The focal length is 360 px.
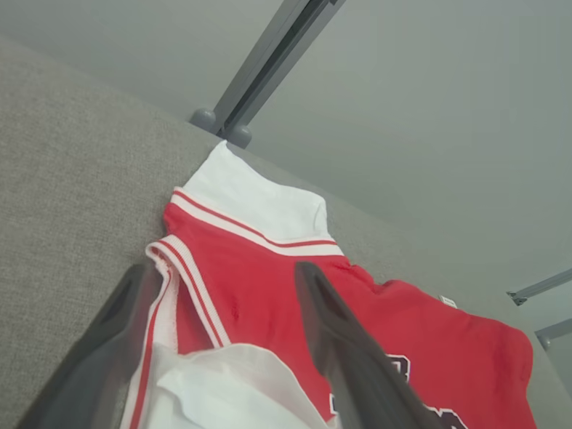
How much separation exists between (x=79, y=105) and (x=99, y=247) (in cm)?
12.4

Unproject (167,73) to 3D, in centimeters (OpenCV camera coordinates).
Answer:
(-17.9, -21.4, 53.7)

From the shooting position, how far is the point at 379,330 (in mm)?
281

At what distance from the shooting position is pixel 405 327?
1.014 ft

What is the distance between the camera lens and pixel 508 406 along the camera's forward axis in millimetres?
333

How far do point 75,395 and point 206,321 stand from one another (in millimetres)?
123

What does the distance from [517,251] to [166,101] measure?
0.94m

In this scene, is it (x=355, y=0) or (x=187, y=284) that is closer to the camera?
(x=187, y=284)

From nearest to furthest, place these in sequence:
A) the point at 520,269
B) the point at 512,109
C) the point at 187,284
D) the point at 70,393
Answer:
1. the point at 70,393
2. the point at 187,284
3. the point at 512,109
4. the point at 520,269

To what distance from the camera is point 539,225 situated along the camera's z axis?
3.011 ft

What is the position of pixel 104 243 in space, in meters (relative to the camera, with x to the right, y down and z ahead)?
(-0.098, 0.015, 0.180)

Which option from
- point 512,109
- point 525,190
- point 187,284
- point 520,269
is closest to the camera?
point 187,284

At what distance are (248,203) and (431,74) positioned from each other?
46.6 centimetres

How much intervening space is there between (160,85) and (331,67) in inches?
10.47

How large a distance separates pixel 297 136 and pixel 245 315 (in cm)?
50.4

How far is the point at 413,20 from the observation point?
55.4 cm

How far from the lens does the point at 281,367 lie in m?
0.17

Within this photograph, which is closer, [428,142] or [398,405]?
[398,405]

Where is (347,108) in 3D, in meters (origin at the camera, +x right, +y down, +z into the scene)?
(0.100, -0.176, 0.638)

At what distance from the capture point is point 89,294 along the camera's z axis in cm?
15.8

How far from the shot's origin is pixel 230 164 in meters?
0.31

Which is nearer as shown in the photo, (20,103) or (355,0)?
(20,103)

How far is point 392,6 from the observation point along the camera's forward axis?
0.54 meters
